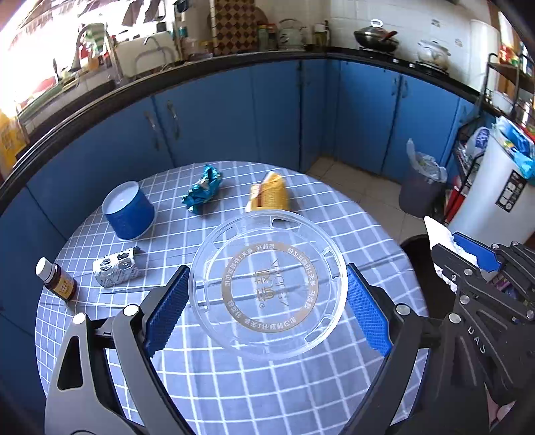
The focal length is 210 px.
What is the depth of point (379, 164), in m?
1.23
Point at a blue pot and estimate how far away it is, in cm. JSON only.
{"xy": [127, 209], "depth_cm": 23.8}
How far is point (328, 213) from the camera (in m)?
0.27
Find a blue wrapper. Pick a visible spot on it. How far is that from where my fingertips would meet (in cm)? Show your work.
Where the fingertips would meet: at (266, 269), depth ≈ 13.1 cm
Blue wrapper: at (203, 191), depth ≈ 28.8 cm
Forward = object depth - fingertip depth = 28.8 - 13.1 = 15.7 cm
Right of the fingertips ≈ -9.1 cm
Down from the fingertips ≈ -7.0 cm
Total distance = √(forward² + right² + down²) = √(15.7² + (-9.1)² + (-7.0)²) = 19.4 cm
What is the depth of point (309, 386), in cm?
13.3
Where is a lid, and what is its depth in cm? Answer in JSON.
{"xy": [268, 287], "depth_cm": 11.1}
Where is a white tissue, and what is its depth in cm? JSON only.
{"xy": [439, 234], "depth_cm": 12.6}
